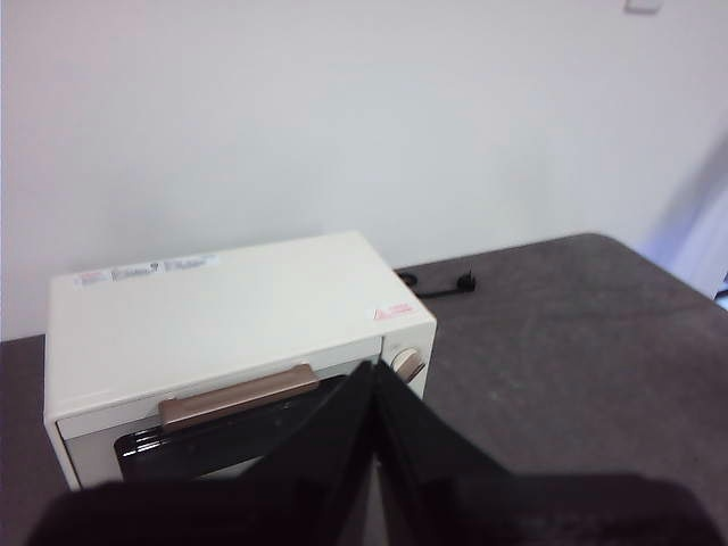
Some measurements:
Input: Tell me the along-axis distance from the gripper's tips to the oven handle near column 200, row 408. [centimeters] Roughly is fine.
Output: Approx. 26 centimeters.
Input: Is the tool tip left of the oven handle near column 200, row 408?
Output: no
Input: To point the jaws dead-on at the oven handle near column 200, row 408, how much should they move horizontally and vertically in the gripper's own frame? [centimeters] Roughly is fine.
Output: Left 14 centimeters, down 19 centimeters.
